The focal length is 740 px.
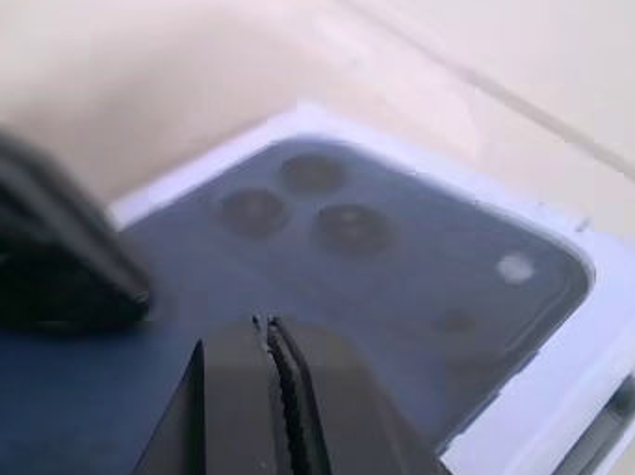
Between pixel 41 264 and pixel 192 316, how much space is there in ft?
0.092

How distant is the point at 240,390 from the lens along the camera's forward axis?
0.073 meters

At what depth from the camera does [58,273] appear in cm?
11.3

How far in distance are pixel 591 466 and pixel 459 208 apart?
0.180 feet

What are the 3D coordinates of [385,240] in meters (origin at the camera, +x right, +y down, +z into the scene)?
(0.013, 0.001, 0.146)

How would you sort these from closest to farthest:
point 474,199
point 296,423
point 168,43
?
point 296,423
point 474,199
point 168,43

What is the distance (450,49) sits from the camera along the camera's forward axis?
26.3 cm

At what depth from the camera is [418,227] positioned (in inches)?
5.93

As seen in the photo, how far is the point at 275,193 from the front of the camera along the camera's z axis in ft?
0.514

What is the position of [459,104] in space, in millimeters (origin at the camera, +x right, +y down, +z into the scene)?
(43, -41, 240)

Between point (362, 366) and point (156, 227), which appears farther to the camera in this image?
point (156, 227)

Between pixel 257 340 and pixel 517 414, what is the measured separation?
0.173 ft

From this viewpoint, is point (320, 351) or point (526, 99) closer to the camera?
point (320, 351)

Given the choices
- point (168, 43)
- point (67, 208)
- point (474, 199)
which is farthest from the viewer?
point (168, 43)

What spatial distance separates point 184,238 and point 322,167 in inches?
1.51

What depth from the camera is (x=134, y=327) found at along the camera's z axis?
0.124 metres

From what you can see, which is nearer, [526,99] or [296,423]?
[296,423]

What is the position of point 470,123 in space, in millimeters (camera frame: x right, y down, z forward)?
(45, -34, 235)

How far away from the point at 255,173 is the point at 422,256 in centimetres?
4.3

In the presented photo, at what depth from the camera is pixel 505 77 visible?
256 mm

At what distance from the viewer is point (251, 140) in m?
0.178

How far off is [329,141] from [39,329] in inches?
3.32

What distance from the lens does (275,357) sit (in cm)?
8.2
